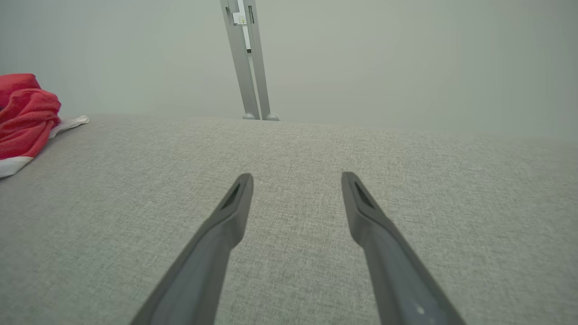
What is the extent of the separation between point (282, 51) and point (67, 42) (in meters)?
0.713

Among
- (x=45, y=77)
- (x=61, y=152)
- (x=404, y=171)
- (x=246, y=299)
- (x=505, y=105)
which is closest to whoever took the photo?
(x=246, y=299)

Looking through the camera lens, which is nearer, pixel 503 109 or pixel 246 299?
pixel 246 299

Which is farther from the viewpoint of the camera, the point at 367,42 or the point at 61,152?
the point at 367,42

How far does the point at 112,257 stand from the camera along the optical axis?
0.151m

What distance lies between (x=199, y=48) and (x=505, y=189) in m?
0.664

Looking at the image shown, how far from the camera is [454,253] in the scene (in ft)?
0.451

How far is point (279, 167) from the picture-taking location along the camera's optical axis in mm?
219

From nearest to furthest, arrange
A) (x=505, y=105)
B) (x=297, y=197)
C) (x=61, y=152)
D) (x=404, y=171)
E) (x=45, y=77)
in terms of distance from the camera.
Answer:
(x=297, y=197)
(x=404, y=171)
(x=61, y=152)
(x=505, y=105)
(x=45, y=77)

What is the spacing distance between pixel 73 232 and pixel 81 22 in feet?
2.565

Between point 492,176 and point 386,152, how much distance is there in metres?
0.092

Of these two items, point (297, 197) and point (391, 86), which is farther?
point (391, 86)

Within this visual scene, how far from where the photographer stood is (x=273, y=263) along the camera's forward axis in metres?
0.139

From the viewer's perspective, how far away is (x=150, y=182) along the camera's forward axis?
0.702 ft

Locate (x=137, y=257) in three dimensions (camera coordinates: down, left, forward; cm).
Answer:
(6.4, 10.3, 15.0)

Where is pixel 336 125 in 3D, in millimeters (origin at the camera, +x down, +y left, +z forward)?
(-52, -69, 314)

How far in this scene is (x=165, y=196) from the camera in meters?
0.197

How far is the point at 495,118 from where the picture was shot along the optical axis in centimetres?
49.8

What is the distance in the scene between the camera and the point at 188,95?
0.682 m

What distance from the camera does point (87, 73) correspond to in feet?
2.403

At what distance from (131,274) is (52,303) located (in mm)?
49

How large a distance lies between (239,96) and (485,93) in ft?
1.965

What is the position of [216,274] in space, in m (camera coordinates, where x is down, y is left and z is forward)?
(0.033, 0.021, 0.066)
